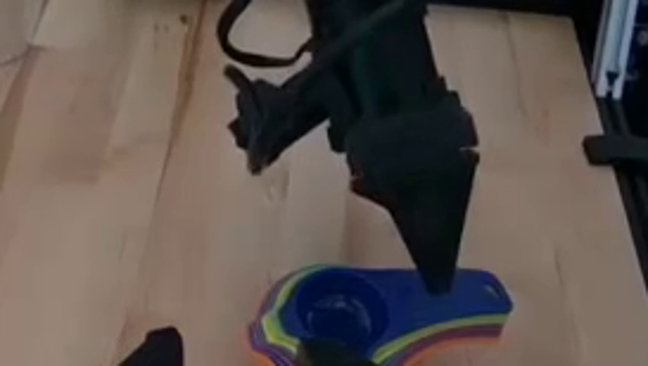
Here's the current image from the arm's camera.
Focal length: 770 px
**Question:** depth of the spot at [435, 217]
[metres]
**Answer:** 0.389 metres

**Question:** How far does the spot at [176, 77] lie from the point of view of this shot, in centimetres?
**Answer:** 64.3 centimetres

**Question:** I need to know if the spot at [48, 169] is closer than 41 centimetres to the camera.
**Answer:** no

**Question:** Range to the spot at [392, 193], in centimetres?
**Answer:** 37.5 centimetres

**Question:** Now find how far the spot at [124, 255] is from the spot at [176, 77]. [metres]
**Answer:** 0.194 metres

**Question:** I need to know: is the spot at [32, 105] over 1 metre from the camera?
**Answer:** no

